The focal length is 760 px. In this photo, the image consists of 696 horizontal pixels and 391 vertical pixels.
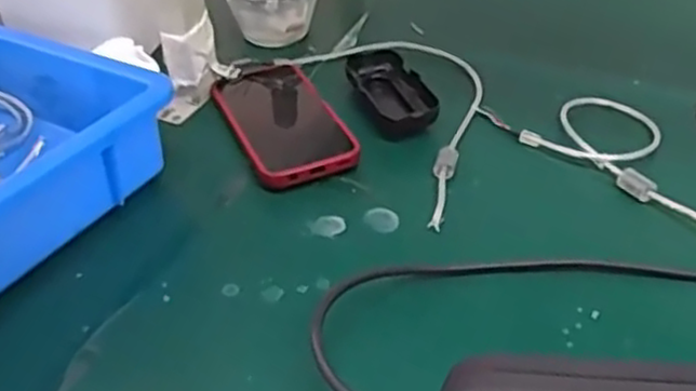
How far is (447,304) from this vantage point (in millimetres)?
485

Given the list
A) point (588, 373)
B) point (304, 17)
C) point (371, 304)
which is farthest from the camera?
point (304, 17)

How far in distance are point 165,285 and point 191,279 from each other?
0.018m

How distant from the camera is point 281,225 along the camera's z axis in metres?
0.551

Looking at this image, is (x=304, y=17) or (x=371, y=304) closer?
(x=371, y=304)

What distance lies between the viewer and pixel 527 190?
57.0 centimetres

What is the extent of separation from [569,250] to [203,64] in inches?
13.36

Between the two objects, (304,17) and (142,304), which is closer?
(142,304)

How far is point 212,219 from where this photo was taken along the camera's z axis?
0.559 meters

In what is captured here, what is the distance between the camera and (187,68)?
0.643m

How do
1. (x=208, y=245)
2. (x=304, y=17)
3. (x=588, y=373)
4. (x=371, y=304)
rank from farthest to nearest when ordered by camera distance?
(x=304, y=17) > (x=208, y=245) > (x=371, y=304) > (x=588, y=373)

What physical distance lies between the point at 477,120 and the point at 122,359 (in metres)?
0.342

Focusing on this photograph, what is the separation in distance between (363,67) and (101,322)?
32.7cm

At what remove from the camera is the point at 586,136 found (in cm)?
60.7

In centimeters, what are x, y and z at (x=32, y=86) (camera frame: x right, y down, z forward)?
(-26.2, -9.0, 62.9)

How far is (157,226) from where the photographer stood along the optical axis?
55.2 centimetres

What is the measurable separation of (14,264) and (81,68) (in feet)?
0.588

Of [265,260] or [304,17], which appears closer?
[265,260]

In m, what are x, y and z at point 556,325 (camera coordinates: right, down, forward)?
(0.128, 0.080, 0.470)

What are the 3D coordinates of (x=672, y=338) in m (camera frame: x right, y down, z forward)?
(0.192, 0.085, 0.454)

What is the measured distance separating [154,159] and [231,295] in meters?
0.134

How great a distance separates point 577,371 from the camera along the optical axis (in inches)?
12.83

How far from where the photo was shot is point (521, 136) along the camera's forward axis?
2.000 ft
